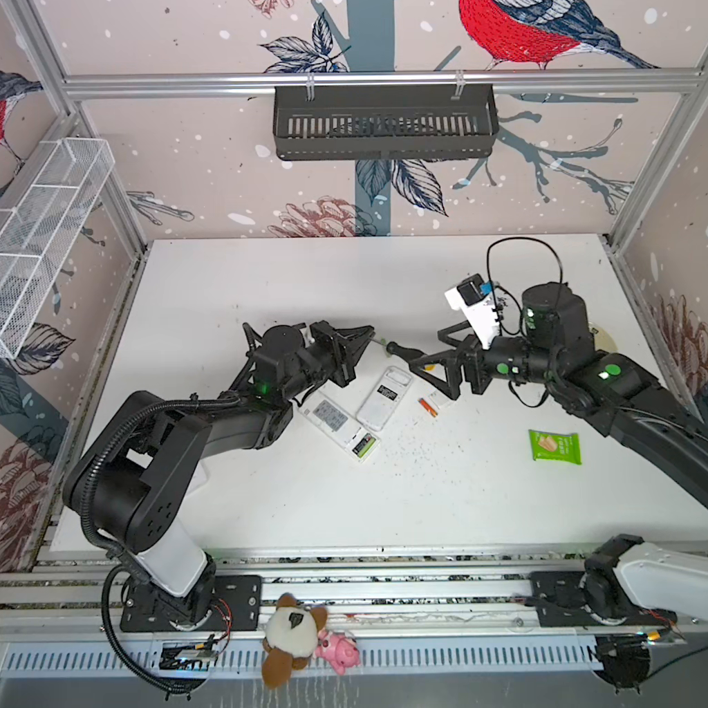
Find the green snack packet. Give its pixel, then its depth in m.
(545, 446), 0.890 m
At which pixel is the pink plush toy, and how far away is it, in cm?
(339, 652), 68.2 cm
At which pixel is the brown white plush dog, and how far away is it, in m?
(291, 628), 0.694 m
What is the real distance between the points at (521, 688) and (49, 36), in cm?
126.8
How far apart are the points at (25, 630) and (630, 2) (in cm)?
137.8
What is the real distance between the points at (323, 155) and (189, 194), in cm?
40.2
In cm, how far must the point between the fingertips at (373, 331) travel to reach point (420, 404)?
19.6
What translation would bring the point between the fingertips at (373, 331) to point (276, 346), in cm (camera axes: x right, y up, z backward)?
-14.1, -0.6, 15.9
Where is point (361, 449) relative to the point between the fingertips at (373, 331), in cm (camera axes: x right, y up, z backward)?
-1.8, -21.1, -3.0
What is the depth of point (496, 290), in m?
0.642
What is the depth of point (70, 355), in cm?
100.7
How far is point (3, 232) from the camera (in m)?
0.754
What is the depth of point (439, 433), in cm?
91.9
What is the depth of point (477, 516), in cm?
82.7
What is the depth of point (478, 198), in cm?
119.0
